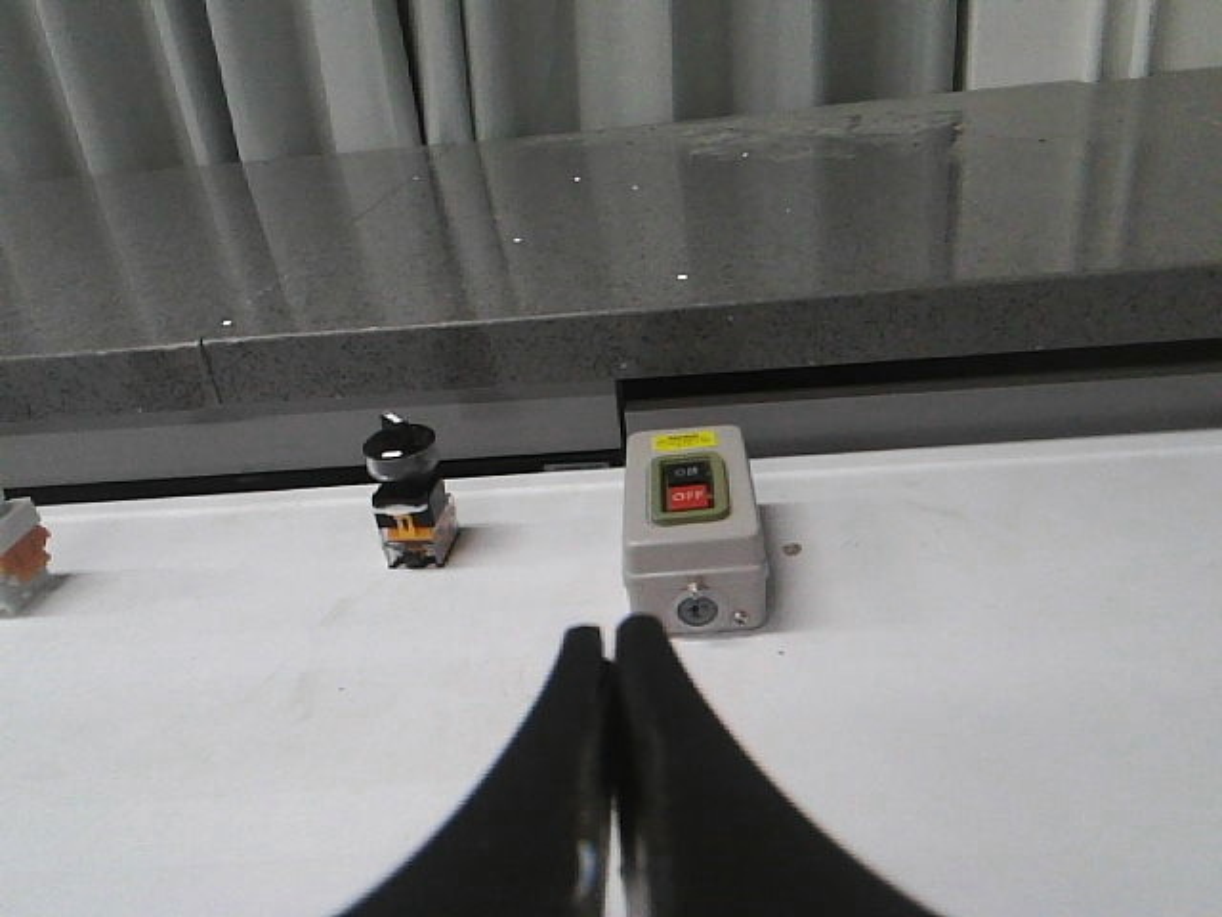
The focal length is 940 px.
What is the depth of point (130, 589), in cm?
47.7
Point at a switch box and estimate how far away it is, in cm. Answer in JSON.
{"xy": [694, 533], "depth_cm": 37.7}
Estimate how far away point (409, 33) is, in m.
1.035
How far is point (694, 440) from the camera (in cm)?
44.4
